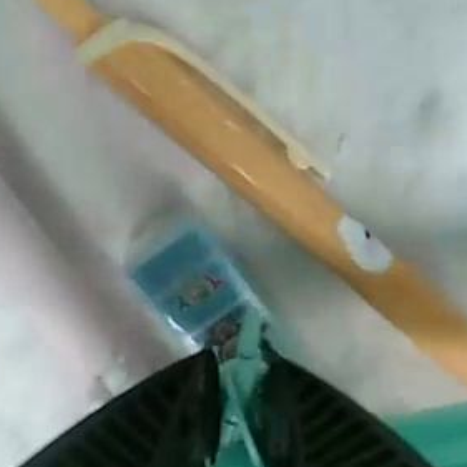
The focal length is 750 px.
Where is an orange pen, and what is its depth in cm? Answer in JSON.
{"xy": [162, 77], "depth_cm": 13.2}
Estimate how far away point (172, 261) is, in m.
0.14
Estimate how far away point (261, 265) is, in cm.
15.5
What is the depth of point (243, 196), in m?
0.15
